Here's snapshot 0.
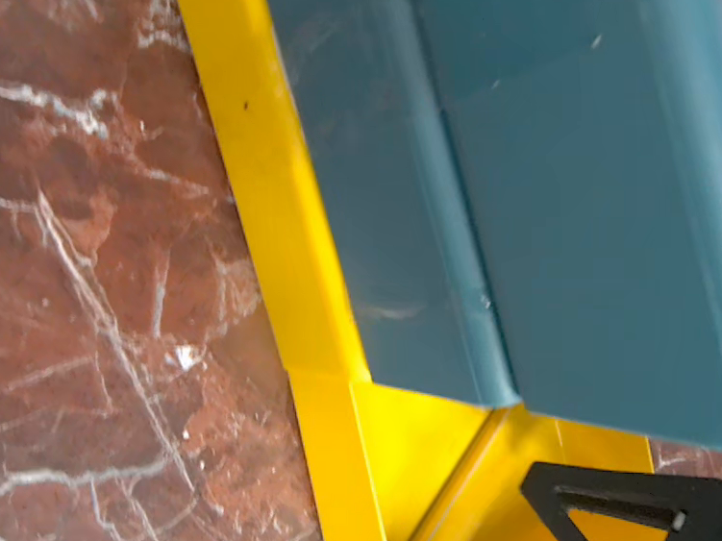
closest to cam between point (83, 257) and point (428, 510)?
point (83, 257)
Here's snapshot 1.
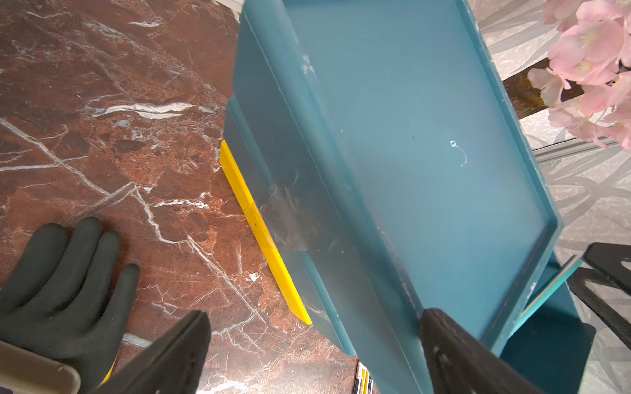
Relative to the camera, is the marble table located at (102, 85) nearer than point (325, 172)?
no
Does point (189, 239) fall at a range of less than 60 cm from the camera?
yes
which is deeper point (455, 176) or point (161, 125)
point (161, 125)
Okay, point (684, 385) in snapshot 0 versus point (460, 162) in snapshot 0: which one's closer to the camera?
point (684, 385) in snapshot 0
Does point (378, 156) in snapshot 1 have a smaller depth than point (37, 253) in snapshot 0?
yes
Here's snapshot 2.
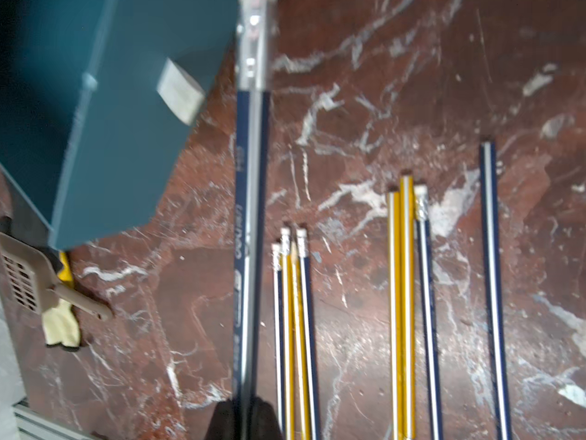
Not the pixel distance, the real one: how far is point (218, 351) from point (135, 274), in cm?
12.2
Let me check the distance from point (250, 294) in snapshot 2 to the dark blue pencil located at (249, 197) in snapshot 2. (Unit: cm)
2.3
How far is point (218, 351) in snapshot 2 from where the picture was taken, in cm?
29.2
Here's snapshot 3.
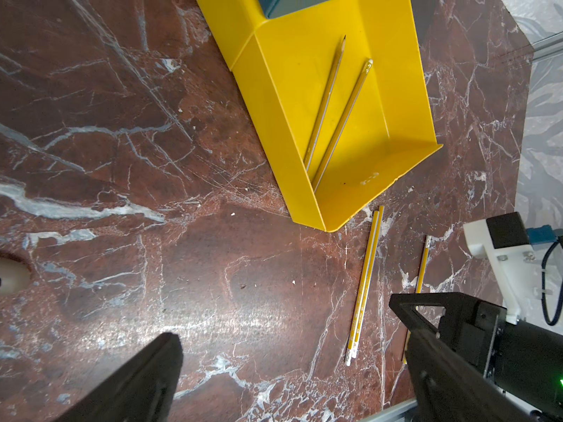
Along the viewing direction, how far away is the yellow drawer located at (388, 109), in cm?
29.7
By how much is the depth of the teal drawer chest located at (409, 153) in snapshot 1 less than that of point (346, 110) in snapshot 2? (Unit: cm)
9.6
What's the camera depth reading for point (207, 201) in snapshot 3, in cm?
21.4
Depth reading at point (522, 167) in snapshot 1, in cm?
17.9
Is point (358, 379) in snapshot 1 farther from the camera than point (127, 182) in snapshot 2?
yes
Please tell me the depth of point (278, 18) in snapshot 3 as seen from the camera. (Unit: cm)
22.6
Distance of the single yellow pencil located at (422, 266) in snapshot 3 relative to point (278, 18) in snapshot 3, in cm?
37.2
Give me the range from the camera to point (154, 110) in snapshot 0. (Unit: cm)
29.1
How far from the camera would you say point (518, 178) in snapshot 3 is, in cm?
58.8
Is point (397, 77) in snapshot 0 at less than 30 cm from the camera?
yes
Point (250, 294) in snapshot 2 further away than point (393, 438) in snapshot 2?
no
